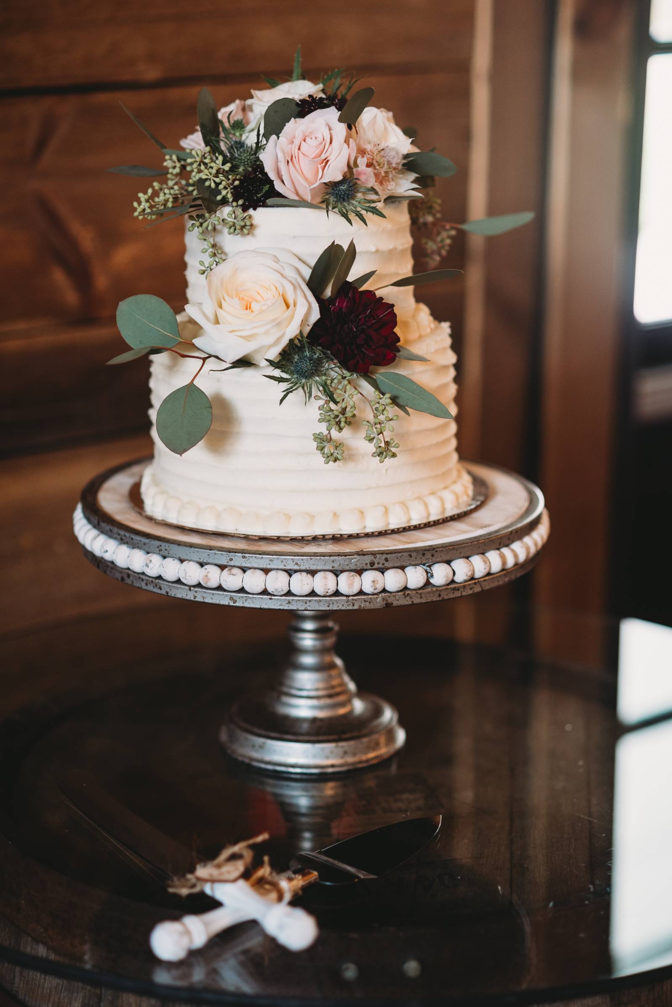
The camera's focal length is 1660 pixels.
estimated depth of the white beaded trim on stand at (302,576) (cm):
101.9
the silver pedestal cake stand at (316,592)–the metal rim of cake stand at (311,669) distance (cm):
20.0
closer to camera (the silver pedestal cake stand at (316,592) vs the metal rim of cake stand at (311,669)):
silver pedestal cake stand
